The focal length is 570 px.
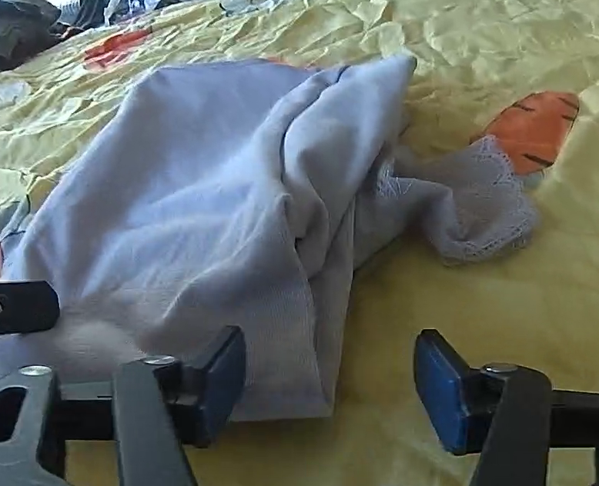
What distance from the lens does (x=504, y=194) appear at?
8.51 inches

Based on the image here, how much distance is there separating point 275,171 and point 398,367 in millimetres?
79

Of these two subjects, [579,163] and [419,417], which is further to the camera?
[579,163]

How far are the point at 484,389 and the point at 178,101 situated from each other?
28.0 cm

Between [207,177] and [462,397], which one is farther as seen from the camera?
[207,177]

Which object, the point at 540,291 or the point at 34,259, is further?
the point at 34,259

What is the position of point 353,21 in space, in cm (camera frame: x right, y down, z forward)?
(4.6, -19.4, 47.6)

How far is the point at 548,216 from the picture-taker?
20.7 cm

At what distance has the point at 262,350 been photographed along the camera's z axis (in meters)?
0.168

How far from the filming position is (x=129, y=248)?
228 mm

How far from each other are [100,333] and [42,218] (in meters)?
0.093

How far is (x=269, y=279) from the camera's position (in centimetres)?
17.7

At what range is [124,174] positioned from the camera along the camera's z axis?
0.276m

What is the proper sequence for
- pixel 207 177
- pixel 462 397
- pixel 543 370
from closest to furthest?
pixel 462 397 → pixel 543 370 → pixel 207 177

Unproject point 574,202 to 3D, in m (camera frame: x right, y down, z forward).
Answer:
(0.109, -0.015, 0.209)

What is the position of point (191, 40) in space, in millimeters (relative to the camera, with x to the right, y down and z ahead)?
(-114, -208, 561)

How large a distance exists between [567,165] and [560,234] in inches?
1.80

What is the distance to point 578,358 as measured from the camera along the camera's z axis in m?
0.154

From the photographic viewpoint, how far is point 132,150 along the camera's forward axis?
0.951ft

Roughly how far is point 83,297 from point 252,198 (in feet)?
0.254

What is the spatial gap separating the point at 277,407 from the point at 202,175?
14.2cm

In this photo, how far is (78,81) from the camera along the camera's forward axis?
0.533 m

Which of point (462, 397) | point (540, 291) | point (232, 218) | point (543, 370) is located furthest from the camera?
point (232, 218)
